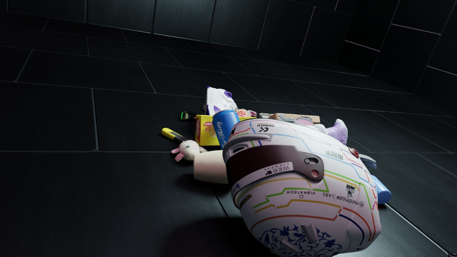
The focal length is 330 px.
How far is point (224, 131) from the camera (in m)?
0.91
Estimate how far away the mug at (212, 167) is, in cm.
84.0
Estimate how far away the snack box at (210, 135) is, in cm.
103.6
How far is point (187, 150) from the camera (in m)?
0.89
